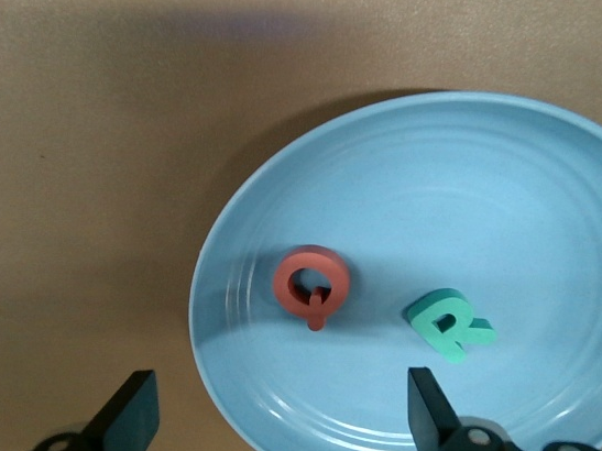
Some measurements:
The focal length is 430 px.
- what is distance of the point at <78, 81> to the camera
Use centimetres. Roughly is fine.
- 16 cm
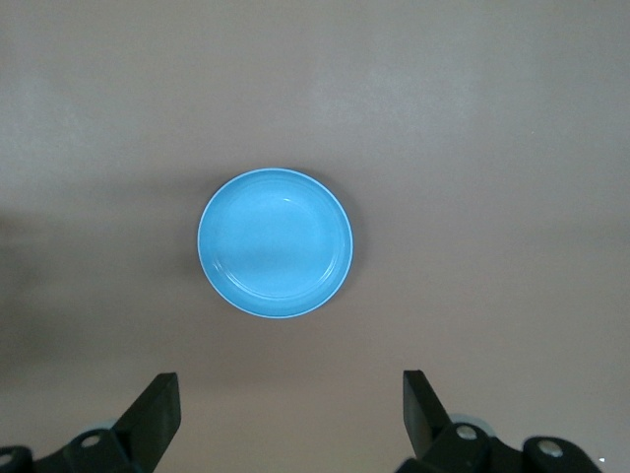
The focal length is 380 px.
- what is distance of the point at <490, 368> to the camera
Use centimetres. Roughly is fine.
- 55 cm
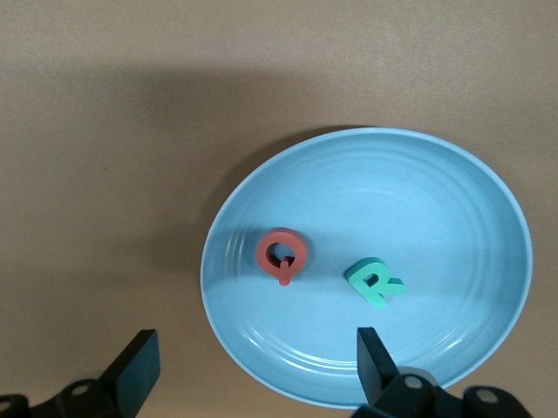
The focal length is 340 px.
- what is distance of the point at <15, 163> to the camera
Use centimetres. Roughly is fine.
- 21 cm
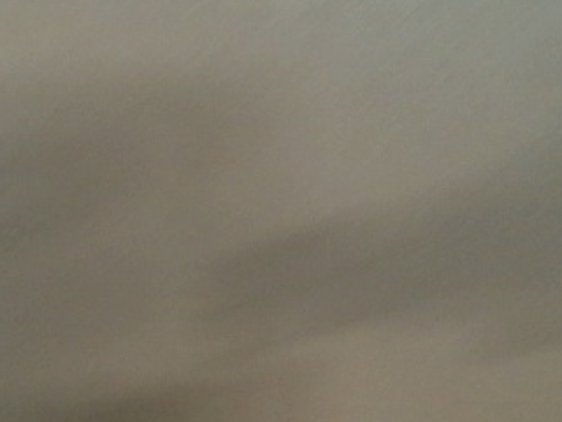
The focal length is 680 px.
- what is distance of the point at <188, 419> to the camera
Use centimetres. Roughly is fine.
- 24 cm
